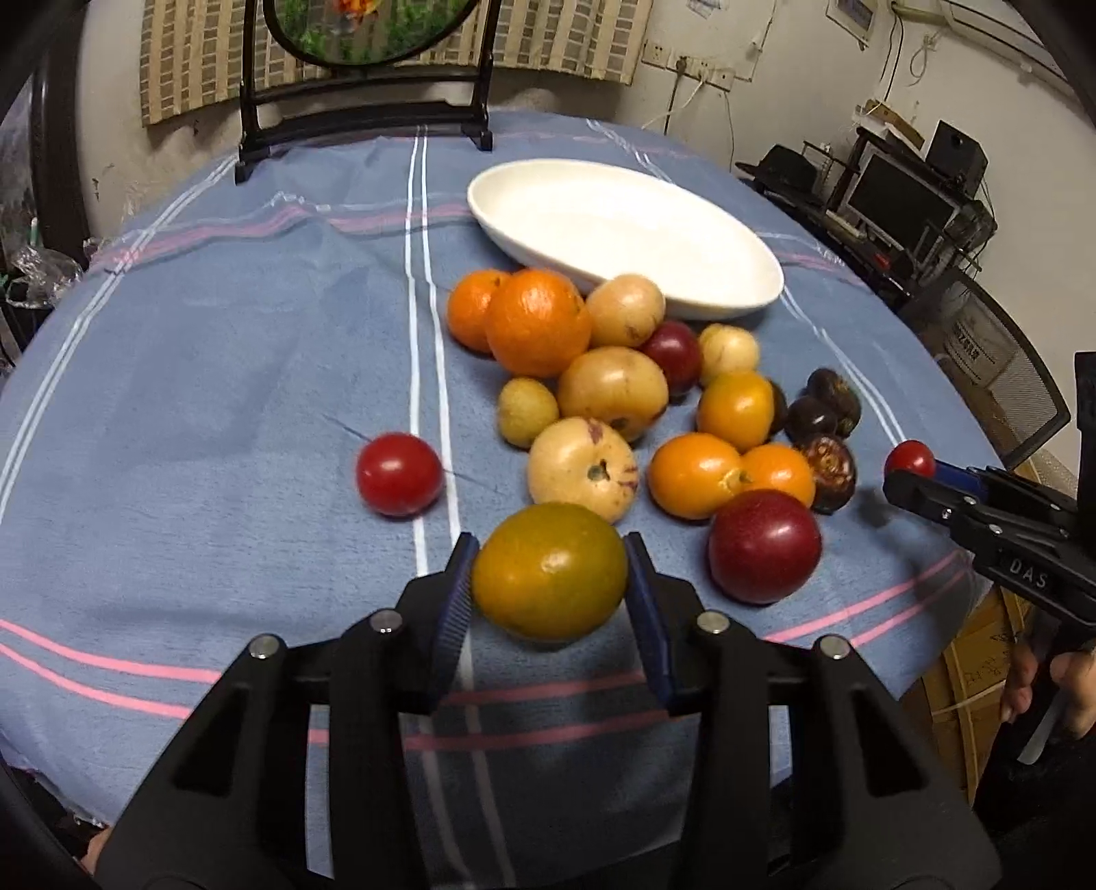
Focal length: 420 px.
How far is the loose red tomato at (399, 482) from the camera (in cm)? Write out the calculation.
Real size ≈ 3.0 cm
Endpoints: (399, 432), (399, 518)
Size in the image = 518 - 432 = 86 px
Distance = focal length · real size / size in the image = 420 · 3.0 / 86 = 14.7 cm
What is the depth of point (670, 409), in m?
0.20
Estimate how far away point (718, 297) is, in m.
0.28
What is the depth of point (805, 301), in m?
0.32
